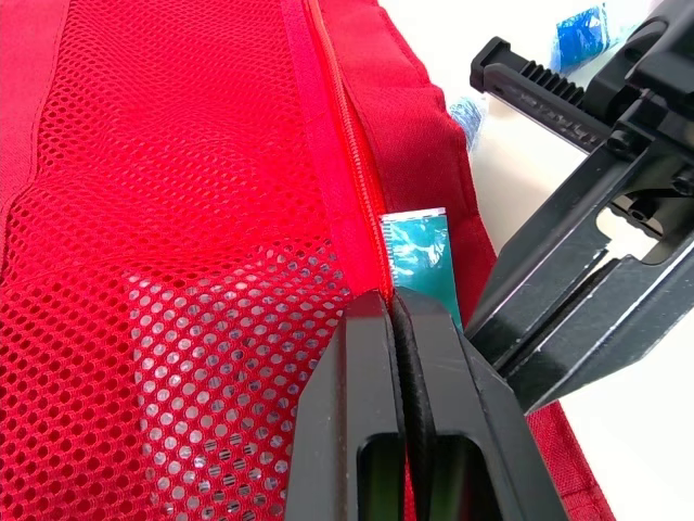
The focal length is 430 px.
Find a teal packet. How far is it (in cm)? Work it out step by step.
Pixel: (418, 255)
Edges: (392, 275), (452, 267)
Apparent span = sqrt((452 - 392)^2 + (275 - 267)^2) = 61 px
True span: about 1.6 cm
Depth = focal length * true span / apparent span = 430 * 1.6 / 61 = 11.3 cm
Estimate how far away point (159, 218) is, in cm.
13.2
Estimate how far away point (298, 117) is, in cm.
14.8
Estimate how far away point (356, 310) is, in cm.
8.5
